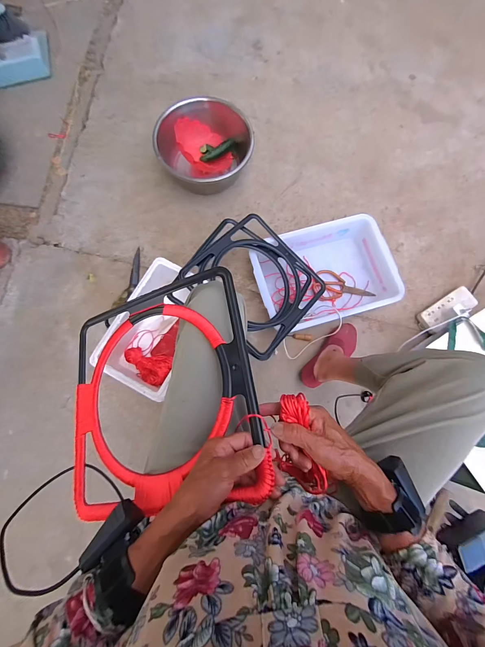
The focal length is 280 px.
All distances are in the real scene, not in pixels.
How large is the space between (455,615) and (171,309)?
0.481m

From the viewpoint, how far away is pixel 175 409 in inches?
16.30

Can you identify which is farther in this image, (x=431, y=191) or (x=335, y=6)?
(x=335, y=6)

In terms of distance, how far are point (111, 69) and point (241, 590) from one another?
155.6cm

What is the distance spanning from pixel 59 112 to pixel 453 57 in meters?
1.629

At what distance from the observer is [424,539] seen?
0.305 meters

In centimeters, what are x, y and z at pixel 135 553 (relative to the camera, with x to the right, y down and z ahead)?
(-10.7, 23.1, 27.8)

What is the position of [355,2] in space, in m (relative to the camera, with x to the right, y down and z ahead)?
(0.484, -1.381, 1.194)

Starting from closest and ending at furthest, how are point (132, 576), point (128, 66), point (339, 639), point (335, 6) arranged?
point (339, 639) → point (132, 576) → point (128, 66) → point (335, 6)

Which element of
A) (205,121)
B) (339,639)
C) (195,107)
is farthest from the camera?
(205,121)

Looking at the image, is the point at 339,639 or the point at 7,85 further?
the point at 7,85

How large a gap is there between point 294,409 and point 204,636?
0.212 meters

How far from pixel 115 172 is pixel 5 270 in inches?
19.20

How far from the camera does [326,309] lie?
35.29 inches

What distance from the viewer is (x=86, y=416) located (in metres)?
0.468

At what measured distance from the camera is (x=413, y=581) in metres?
0.302

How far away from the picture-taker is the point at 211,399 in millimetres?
393

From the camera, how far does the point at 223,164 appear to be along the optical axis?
992mm

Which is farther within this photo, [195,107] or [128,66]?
[128,66]

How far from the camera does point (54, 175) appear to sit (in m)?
0.980

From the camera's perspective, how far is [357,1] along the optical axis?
3.926 ft

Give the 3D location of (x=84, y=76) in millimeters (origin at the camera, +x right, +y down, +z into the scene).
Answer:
(-611, -956, 1073)

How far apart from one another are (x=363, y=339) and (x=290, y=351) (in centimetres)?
24.4
